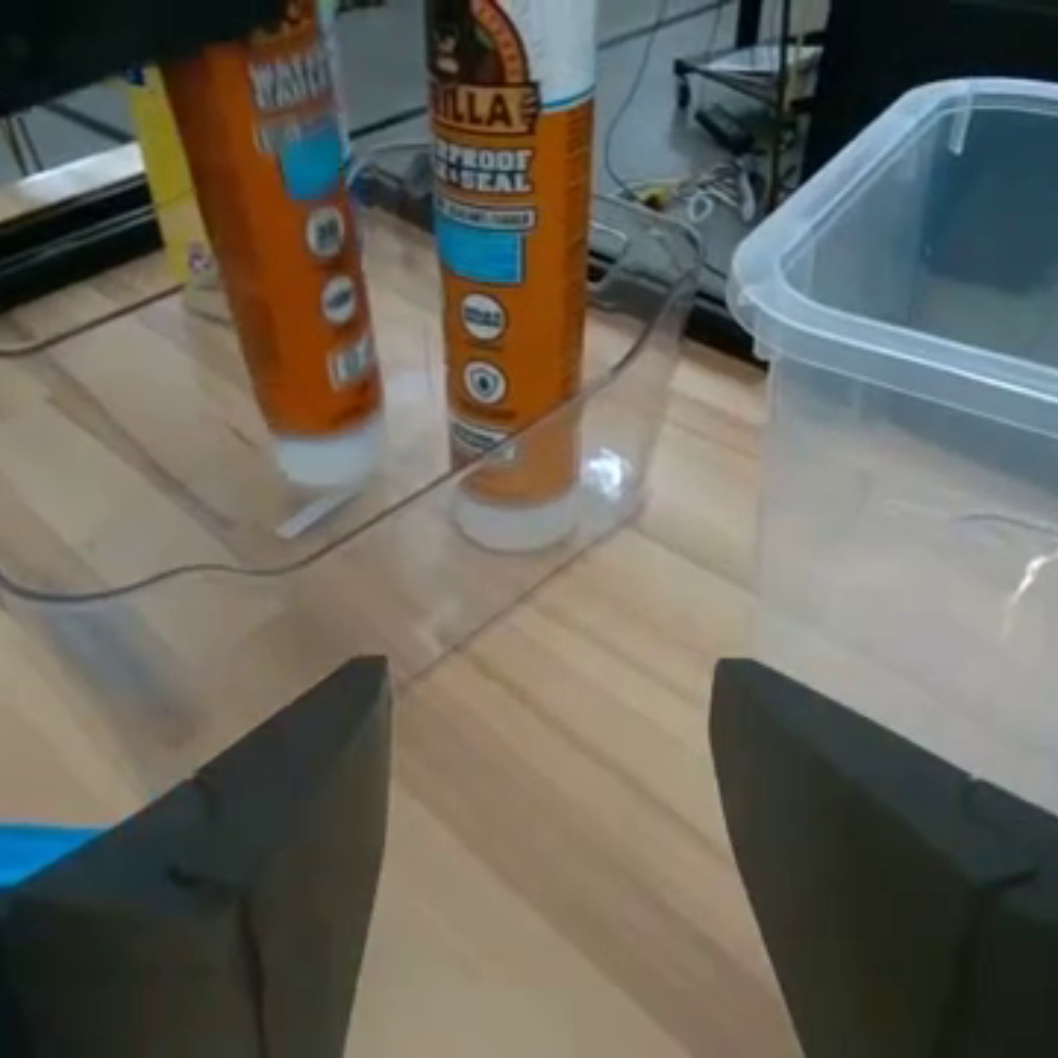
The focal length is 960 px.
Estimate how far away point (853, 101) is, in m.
2.123
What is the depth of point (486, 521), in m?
0.324
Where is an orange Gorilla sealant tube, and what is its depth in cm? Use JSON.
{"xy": [254, 89], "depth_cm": 27.1}
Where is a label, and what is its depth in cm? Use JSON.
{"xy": [495, 107], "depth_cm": 25.9}
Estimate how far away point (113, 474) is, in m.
0.421
